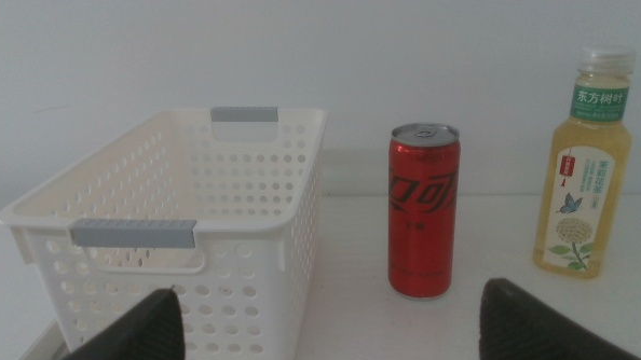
Which way would a fan aimed from the bottle at pixel (590, 141) at the red can at pixel (425, 144) push the air, left or right as seen by the camera?
Left

Seen from the wrist camera, should the robot steer its gripper left or right to retreat from the bottle at pixel (590, 141)?
Left

